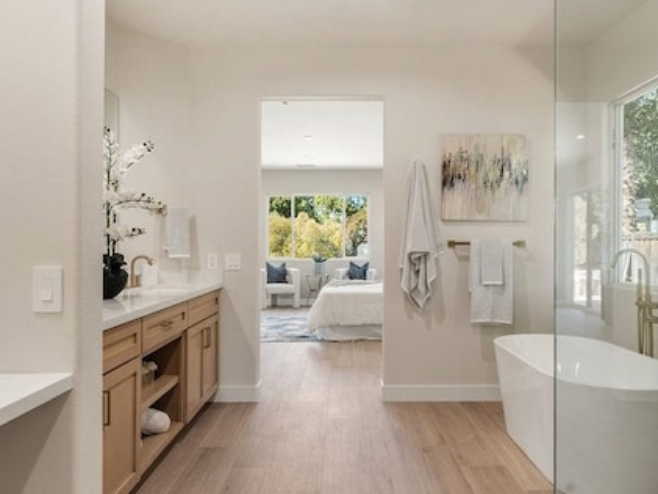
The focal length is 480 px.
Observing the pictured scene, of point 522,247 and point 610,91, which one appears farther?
point 522,247

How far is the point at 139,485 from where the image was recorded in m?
2.40

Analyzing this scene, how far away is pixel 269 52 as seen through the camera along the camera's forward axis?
3.74 metres

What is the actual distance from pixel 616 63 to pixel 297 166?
8225 mm

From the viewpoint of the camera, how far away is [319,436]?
2.96 meters

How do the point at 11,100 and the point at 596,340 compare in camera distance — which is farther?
the point at 596,340

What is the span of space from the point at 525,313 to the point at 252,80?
280 cm

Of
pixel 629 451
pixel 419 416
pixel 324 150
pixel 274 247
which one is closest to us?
pixel 629 451

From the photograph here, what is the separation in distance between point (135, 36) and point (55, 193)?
9.09 ft

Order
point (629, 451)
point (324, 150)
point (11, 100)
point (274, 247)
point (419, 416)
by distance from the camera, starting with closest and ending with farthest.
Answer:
point (11, 100) < point (629, 451) < point (419, 416) < point (324, 150) < point (274, 247)

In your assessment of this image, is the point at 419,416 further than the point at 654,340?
Yes

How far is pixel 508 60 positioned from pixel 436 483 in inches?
121

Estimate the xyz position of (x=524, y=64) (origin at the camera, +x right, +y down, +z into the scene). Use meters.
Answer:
(1.53, -1.42, 3.67)

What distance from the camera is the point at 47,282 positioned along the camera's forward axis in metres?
1.26

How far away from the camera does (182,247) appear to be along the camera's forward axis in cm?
363

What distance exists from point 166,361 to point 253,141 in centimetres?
175

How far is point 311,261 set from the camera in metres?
9.97

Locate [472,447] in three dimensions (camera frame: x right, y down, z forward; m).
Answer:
(0.86, 1.19, 2.77)

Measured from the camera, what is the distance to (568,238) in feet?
6.63

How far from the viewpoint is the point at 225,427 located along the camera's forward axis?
10.3 feet

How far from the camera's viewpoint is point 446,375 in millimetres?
3637

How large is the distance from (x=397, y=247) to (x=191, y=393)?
179 centimetres

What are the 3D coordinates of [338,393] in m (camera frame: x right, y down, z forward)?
(0.08, 1.18, 3.86)
